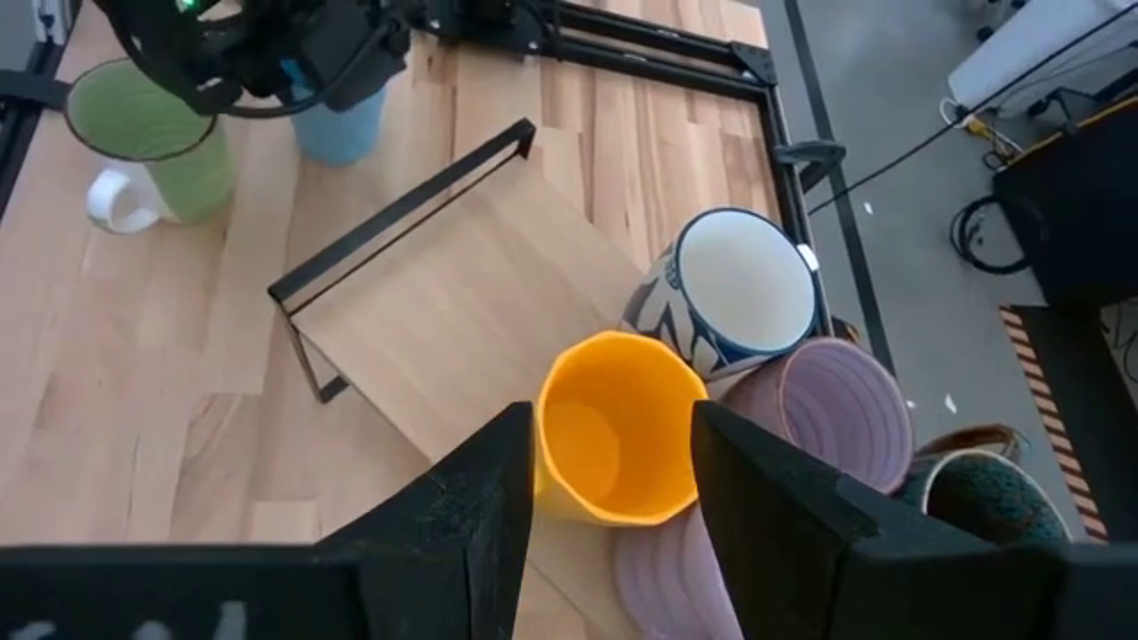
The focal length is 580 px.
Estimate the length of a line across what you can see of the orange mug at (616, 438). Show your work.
Actual size ≈ 8.9 cm
Edge pixels: (608, 525), (628, 332)
Apparent size = √((628 − 608)² + (525 − 332)²) = 194 px
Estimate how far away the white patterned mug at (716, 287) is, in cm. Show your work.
Actual size ≈ 8.3 cm
Edge pixels: (663, 252), (797, 342)
Apparent size = √((797 − 663)² + (342 − 252)²) = 161 px
Depth = focal length × actual size ÷ apparent size = 580 × 8.3 ÷ 161 = 29.9 cm
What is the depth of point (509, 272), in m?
0.385
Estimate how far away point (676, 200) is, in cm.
64.8
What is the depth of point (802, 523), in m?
0.066
